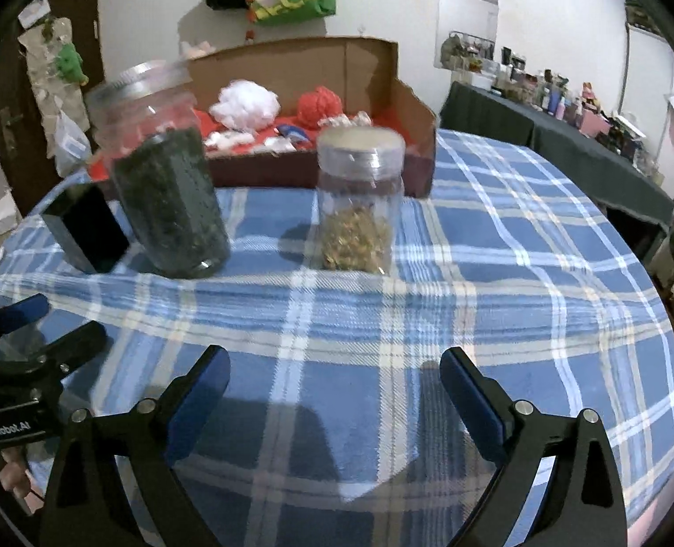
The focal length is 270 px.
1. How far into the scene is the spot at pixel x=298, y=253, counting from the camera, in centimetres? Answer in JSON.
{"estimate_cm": 17.0}
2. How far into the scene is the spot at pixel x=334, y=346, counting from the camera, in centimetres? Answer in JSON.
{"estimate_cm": 12.6}
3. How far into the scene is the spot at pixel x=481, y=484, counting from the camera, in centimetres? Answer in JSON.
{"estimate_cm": 7.5}
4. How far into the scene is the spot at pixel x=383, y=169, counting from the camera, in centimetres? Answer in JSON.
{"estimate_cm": 10.9}
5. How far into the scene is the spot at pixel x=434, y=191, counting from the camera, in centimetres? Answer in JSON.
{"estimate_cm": 22.7}
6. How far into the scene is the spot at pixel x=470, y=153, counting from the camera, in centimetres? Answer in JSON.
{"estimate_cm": 30.7}
